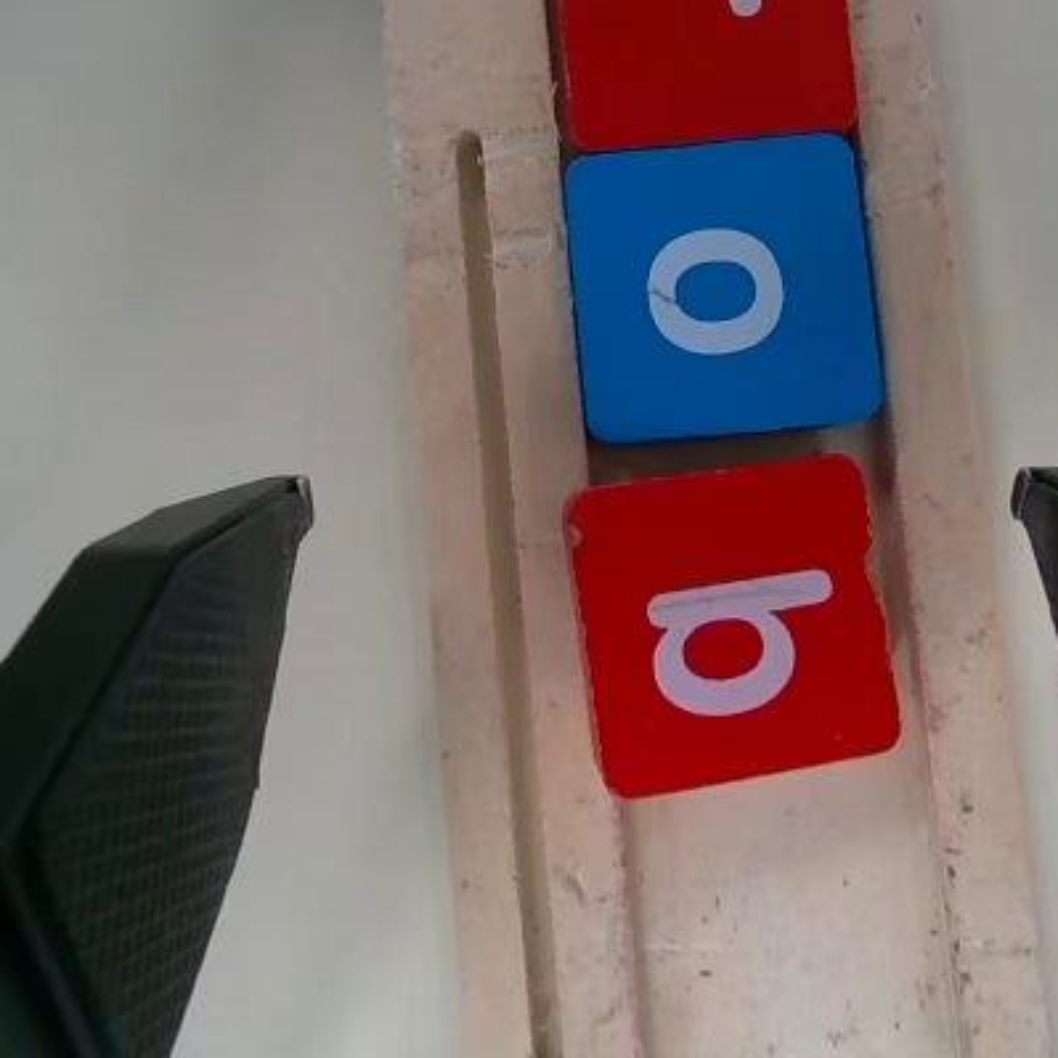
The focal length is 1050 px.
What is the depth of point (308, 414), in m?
0.131
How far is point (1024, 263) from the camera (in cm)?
13.0
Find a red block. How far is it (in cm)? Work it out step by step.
Pixel: (727, 605)
Edge pixels: (711, 474), (754, 776)
Size in pixels = sqrt((754 - 711)**2 + (776 - 474)**2) = 305 px
True size ~ 3.3 cm
Depth = focal length * true size / size in pixels = 1050 * 3.3 / 305 = 11.4 cm
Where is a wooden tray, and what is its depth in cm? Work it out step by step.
Pixel: (839, 910)
Edge pixels: (423, 487), (975, 438)
Size in pixels = sqrt((975 - 423)**2 + (487 - 438)**2) = 554 px
True size ~ 6.5 cm
Depth = focal length * true size / size in pixels = 1050 * 6.5 / 554 = 12.3 cm
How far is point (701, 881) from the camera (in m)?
0.122
